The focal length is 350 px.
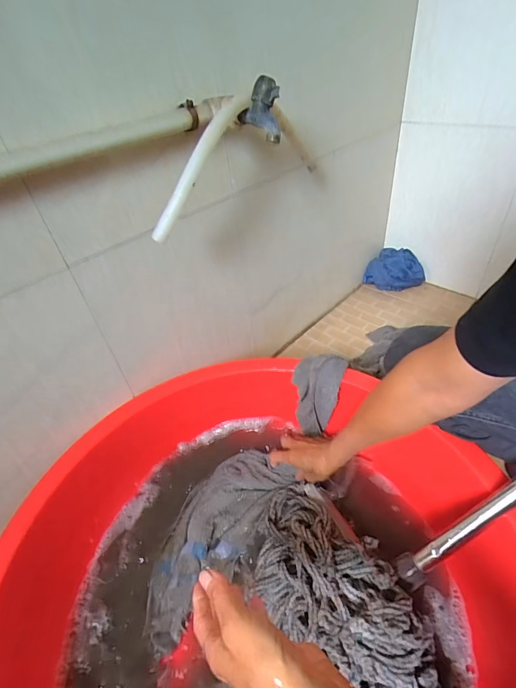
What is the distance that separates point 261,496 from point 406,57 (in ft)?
3.392

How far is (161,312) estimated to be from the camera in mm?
619

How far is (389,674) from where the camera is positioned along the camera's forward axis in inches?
14.14

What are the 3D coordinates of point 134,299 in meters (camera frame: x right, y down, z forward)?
(-0.198, -0.071, 0.562)

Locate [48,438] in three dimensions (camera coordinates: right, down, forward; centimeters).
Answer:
(-32.4, 14.6, 54.2)

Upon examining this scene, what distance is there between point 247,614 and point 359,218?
3.434 feet

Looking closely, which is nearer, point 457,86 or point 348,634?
point 348,634

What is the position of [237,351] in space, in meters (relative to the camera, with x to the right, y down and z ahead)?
(-0.048, 0.017, 0.841)

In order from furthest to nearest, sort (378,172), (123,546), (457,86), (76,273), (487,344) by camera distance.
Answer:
1. (378,172)
2. (457,86)
3. (123,546)
4. (76,273)
5. (487,344)

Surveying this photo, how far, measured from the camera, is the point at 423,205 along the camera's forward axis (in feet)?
3.434

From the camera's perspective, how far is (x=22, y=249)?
0.422 meters

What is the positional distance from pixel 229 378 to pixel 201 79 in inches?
18.70

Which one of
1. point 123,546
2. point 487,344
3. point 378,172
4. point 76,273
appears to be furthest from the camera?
point 378,172

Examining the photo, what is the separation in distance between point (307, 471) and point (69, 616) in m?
0.411

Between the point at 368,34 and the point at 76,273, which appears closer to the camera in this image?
the point at 76,273

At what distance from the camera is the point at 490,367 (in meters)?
0.303

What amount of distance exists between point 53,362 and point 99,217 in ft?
0.704

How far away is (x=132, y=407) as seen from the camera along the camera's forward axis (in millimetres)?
627

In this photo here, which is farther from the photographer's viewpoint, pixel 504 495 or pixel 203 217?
pixel 203 217

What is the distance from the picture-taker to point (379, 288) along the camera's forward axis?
115.4 centimetres

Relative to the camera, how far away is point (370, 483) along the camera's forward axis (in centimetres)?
63.2

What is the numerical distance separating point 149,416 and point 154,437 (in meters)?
0.050

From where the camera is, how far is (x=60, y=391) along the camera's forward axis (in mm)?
528
